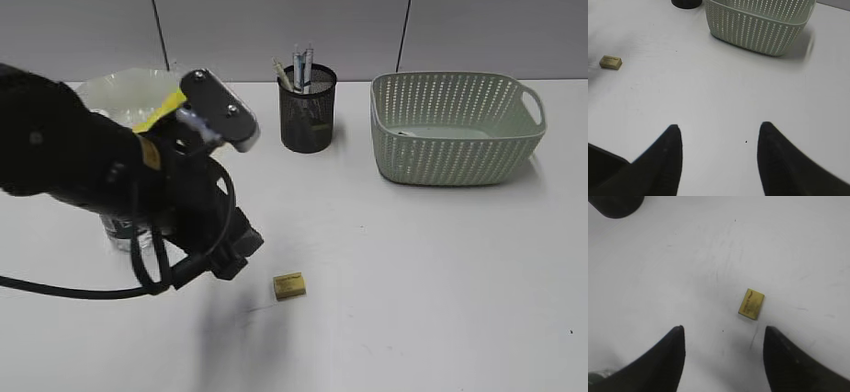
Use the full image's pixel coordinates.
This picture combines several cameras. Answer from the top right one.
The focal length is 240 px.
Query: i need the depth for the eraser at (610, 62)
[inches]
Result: 17.4
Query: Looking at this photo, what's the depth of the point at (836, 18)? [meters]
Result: 0.592
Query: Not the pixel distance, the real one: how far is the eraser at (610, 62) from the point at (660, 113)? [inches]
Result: 5.6
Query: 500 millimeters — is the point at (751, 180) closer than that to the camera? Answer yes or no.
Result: Yes.
